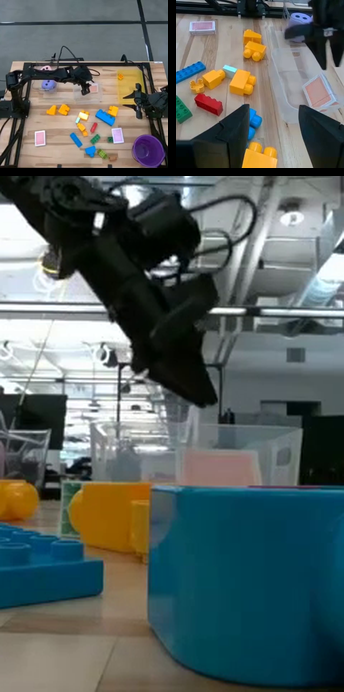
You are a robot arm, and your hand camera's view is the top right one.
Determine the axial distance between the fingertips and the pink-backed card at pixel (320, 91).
259 millimeters

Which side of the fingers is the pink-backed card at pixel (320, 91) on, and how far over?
Right by 140 millimeters

